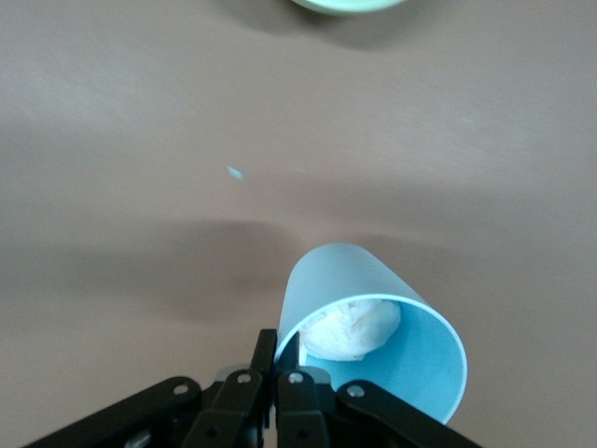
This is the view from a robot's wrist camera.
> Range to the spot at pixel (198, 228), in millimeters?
The spot at pixel (198, 228) sits about 271 millimeters away.
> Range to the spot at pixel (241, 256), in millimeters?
The spot at pixel (241, 256) sits about 280 millimeters away.
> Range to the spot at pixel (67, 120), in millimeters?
The spot at pixel (67, 120) sits about 242 millimeters away.
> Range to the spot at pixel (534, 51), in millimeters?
The spot at pixel (534, 51) sits about 273 millimeters away.
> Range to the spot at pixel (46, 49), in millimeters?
The spot at pixel (46, 49) sits about 231 millimeters away.
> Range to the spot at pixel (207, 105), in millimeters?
The spot at pixel (207, 105) sits about 252 millimeters away.
